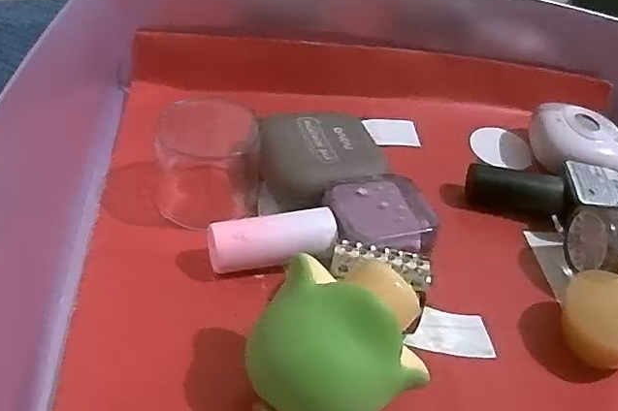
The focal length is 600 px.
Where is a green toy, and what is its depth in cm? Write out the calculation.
Position in the image: (329, 358)
Edge pixels: (245, 356), (402, 332)
Apparent size = √((402 - 245)² + (356 - 332)²) = 159 px
Actual size ≈ 3.8 cm
Depth = focal length · actual size / apparent size = 600 · 3.8 / 159 = 14.3 cm
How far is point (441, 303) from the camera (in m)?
0.198
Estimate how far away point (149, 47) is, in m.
0.264
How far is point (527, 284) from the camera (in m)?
0.209
